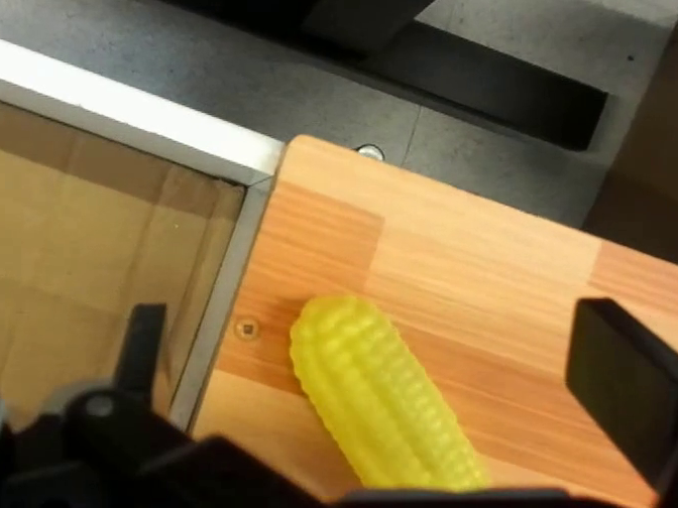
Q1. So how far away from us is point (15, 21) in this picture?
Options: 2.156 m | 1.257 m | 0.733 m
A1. 0.733 m

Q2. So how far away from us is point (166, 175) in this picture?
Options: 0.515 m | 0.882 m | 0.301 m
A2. 0.301 m

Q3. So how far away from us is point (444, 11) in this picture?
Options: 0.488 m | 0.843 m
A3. 0.843 m

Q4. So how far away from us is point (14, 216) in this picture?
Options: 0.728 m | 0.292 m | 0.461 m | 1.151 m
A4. 0.292 m

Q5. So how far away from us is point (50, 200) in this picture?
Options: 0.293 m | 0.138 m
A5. 0.293 m

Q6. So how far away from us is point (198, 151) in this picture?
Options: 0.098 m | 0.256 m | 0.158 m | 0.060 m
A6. 0.256 m

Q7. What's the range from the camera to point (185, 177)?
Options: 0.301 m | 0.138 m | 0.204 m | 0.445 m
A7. 0.301 m

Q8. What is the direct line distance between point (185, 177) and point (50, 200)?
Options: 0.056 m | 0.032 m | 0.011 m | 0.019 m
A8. 0.056 m

